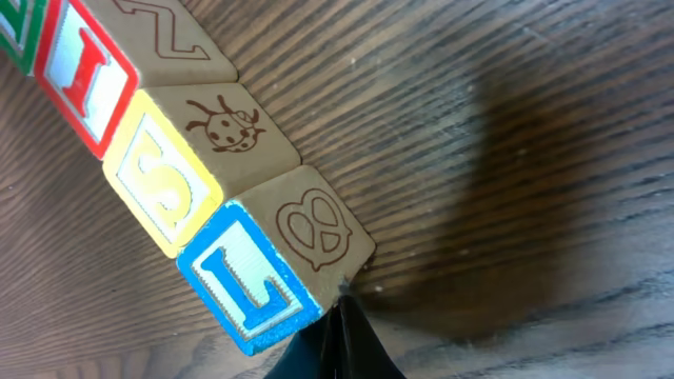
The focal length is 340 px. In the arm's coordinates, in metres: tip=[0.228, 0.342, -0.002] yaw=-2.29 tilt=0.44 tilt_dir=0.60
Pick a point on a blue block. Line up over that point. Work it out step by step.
Blue block: at (242, 278)
Going straight down, the gripper lands at: (345, 296)
Error right in the image ≈ -0.011 m
Error up in the image ≈ 0.021 m
Image right, in the arm's axes = (cos(yaw), sin(yaw)) = (cos(-2.29), sin(-2.29)) = (-0.659, -0.752)
Image up, in the arm's axes = (-sin(yaw), cos(yaw)) = (0.752, -0.659)
Move = error right · image right + error up · image up = -0.011 · (-0.659, -0.752) + 0.021 · (0.752, -0.659) = (0.023, -0.006) m
Goal = tip + move = (0.228, 0.342) + (0.023, -0.006) = (0.251, 0.336) m
Distance to move = √(0.023² + (-0.006)²) = 0.024 m
Lined up before moving (within 0.02 m)? 0.024 ≥ 0.02, so no
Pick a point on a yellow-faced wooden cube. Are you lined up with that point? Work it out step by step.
Yellow-faced wooden cube: at (200, 146)
Going straight down, the gripper lands at: (345, 296)
Error right in the image ≈ -0.022 m
Error up in the image ≈ 0.049 m
Image right, in the arm's axes = (cos(yaw), sin(yaw)) = (cos(-2.29), sin(-2.29)) = (-0.659, -0.752)
Image up, in the arm's axes = (-sin(yaw), cos(yaw)) = (0.752, -0.659)
Move = error right · image right + error up · image up = -0.022 · (-0.659, -0.752) + 0.049 · (0.752, -0.659) = (0.051, -0.016) m
Goal = tip + move = (0.228, 0.342) + (0.051, -0.016) = (0.279, 0.326) m
Distance to move = √(0.051² + (-0.016)²) = 0.053 m
Lined up (within 0.02 m)? 0.053 ≥ 0.02, so no
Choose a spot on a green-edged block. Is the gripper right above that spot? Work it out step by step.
Green-edged block: at (24, 32)
Going straight down, the gripper lands at: (345, 296)
Error right in the image ≈ -0.070 m
Error up in the image ≈ 0.073 m
Image right, in the arm's axes = (cos(yaw), sin(yaw)) = (cos(-2.29), sin(-2.29)) = (-0.659, -0.752)
Image up, in the arm's axes = (-sin(yaw), cos(yaw)) = (0.752, -0.659)
Move = error right · image right + error up · image up = -0.070 · (-0.659, -0.752) + 0.073 · (0.752, -0.659) = (0.101, 0.005) m
Goal = tip + move = (0.228, 0.342) + (0.101, 0.005) = (0.329, 0.347) m
Distance to move = √(0.101² + 0.005²) = 0.101 m
Lined up (within 0.02 m)? 0.101 ≥ 0.02, so no
